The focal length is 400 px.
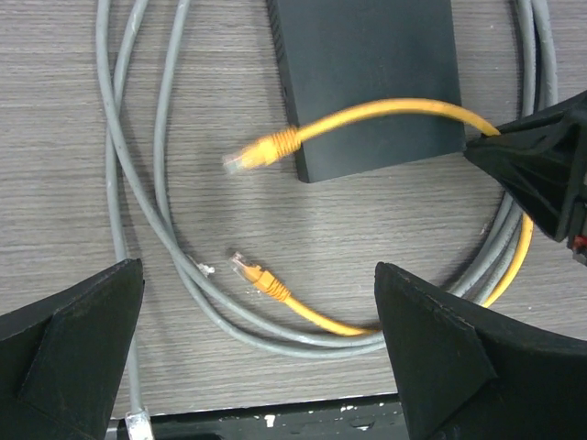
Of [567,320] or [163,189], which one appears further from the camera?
[567,320]

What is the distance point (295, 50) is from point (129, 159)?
0.111 meters

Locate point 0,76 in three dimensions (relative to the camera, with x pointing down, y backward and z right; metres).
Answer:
(-0.080, -0.209, -0.164)

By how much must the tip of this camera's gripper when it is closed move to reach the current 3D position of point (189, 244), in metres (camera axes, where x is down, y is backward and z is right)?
(-0.004, -0.096, -0.052)

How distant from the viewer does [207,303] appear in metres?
0.249

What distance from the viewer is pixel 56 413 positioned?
84 mm

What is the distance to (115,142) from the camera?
0.719 feet

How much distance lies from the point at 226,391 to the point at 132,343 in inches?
2.80

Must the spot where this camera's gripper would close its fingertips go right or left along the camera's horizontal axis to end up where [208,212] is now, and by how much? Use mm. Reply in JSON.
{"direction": "left", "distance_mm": 39}

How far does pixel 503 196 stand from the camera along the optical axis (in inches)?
11.08

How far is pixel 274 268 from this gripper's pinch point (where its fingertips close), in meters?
0.109

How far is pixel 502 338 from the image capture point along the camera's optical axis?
77mm

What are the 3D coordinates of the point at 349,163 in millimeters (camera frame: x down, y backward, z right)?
(-32, -231, 32)

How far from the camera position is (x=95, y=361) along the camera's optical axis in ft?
0.342

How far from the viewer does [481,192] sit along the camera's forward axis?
0.914ft

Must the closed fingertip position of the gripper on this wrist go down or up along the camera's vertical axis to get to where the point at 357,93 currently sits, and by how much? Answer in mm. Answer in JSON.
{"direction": "up", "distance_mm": 90}

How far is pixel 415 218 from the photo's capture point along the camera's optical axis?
10.70 inches

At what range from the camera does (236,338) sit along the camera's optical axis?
0.833 feet

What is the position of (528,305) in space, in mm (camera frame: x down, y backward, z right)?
(63, -300, 171)

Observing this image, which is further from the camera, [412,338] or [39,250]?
[39,250]

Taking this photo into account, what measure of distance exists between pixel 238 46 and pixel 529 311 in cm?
27.5

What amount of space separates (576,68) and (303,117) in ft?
0.647

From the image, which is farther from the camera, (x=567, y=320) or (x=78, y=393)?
(x=567, y=320)

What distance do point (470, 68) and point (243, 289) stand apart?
0.204 meters

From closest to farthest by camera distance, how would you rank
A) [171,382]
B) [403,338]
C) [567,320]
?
[403,338], [171,382], [567,320]

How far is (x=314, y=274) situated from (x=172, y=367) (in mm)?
111

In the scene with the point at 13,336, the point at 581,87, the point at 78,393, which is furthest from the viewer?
the point at 581,87
